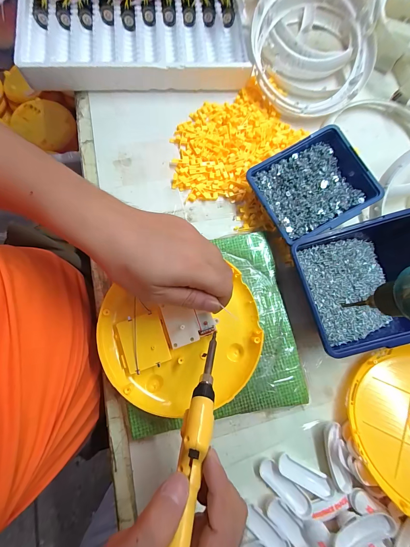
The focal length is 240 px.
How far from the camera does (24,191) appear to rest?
0.646ft

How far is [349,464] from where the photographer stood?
28.0cm

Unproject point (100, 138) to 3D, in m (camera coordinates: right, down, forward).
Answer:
(-0.158, -0.205, 0.359)

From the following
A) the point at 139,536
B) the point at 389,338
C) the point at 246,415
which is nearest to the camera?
the point at 139,536

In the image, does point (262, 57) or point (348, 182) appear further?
point (262, 57)

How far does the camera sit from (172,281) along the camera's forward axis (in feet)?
0.662

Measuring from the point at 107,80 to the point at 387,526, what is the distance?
2.203 ft

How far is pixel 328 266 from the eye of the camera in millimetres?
301

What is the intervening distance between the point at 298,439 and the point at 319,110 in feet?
1.576

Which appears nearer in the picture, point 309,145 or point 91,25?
point 309,145

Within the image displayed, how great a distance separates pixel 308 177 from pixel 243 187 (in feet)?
0.293

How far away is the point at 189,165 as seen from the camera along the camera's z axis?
1.167 feet

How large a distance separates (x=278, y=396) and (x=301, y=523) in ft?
0.447

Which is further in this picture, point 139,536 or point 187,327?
point 187,327

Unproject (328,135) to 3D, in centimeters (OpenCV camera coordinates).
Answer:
(16.7, -18.7, 32.2)

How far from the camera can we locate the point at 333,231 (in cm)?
29.1

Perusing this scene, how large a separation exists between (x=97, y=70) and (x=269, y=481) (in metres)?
0.591

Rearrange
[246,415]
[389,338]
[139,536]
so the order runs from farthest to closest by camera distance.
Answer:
[246,415]
[389,338]
[139,536]

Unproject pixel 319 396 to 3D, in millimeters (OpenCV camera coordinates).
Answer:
(149, 159, 308)

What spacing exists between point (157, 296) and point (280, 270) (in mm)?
209

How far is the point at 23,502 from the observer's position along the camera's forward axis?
247mm

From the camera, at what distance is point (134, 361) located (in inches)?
10.37

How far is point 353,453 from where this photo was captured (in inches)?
11.05
